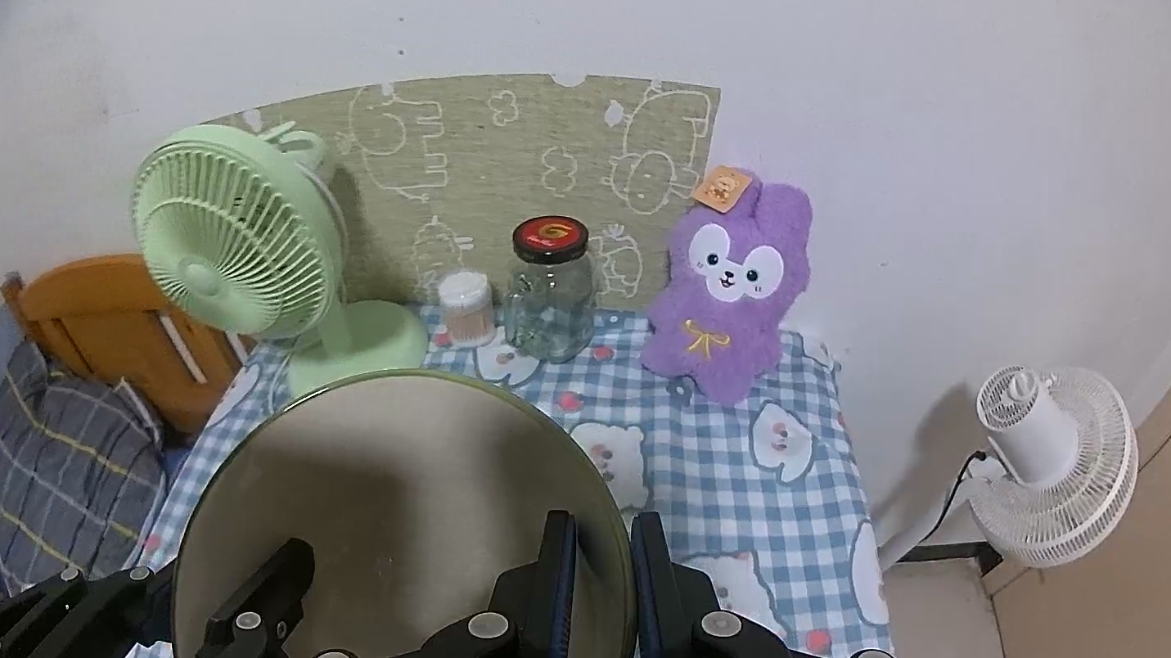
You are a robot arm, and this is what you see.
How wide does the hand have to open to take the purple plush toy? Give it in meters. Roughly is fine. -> 0.12 metres
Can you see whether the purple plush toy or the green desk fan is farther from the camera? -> the purple plush toy
